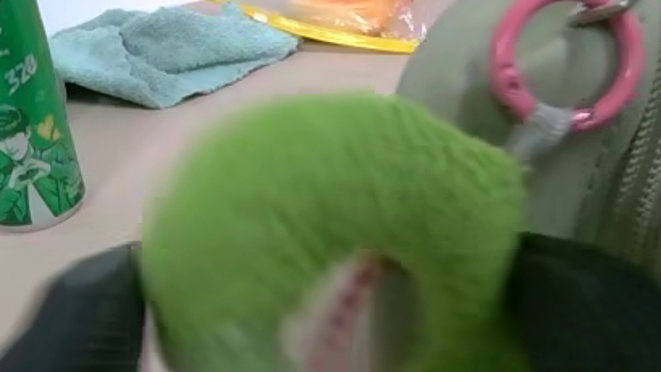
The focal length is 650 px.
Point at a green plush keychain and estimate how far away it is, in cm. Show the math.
Location: (301, 183)
Edges: (160, 330), (501, 296)
Span in pixels = √((501 - 160)² + (330 - 296)²) = 343 px
Physical span ≈ 5.1 cm
Distance from the camera = focal length · physical span / span in pixels = 650 · 5.1 / 343 = 9.7 cm
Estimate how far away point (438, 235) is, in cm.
9.4
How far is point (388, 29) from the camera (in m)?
0.55
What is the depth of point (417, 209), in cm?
9.3
